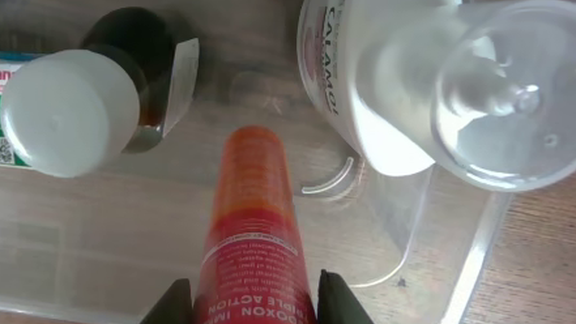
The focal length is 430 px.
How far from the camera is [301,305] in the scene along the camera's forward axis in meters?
0.083

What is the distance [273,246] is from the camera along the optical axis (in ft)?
0.307

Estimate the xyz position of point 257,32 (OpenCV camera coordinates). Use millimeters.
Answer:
(-15, -63, 204)

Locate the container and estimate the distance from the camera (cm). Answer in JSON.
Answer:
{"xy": [477, 285], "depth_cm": 26.1}

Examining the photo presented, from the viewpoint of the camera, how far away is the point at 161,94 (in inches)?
5.26

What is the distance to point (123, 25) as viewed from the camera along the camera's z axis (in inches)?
5.23

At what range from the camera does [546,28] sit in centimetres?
6.5

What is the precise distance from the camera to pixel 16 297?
0.798ft

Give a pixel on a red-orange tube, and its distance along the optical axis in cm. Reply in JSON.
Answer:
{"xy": [254, 254], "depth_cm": 9.0}

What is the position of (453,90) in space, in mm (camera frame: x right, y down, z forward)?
(26, -11, 70)

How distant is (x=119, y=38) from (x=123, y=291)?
174 mm

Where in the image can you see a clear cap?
(451, 84)

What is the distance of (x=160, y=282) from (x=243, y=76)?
0.132 meters

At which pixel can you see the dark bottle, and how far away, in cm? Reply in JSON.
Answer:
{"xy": [86, 109], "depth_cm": 9.5}

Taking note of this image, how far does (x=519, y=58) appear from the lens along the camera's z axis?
0.220 feet

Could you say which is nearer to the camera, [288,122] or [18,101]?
[18,101]

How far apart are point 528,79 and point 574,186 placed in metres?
0.211

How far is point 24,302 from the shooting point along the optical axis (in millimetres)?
245

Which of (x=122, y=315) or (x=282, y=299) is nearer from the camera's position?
(x=282, y=299)

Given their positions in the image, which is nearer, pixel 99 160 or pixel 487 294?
pixel 99 160

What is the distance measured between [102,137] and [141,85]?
0.028m
